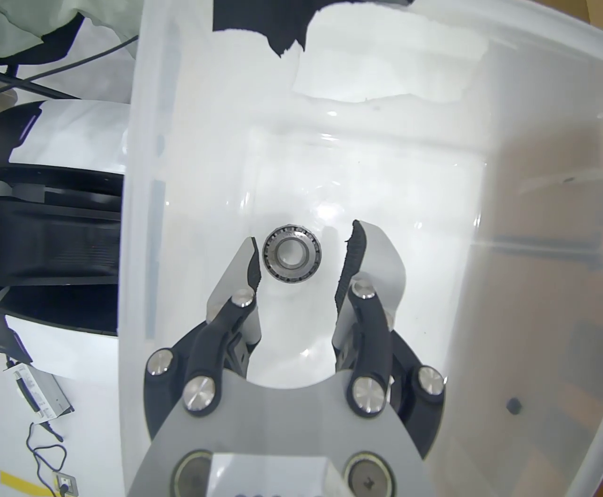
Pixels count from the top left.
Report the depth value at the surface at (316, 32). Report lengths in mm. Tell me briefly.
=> Somewhere near 149 millimetres.
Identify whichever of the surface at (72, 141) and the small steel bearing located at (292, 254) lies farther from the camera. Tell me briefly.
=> The surface at (72, 141).
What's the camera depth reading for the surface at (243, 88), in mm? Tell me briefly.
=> 153 millimetres, roughly.
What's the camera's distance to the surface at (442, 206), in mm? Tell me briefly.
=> 156 millimetres.
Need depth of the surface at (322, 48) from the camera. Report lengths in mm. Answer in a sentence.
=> It's roughly 150 millimetres from the lens.
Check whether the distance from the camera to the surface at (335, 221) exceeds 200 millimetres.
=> No.
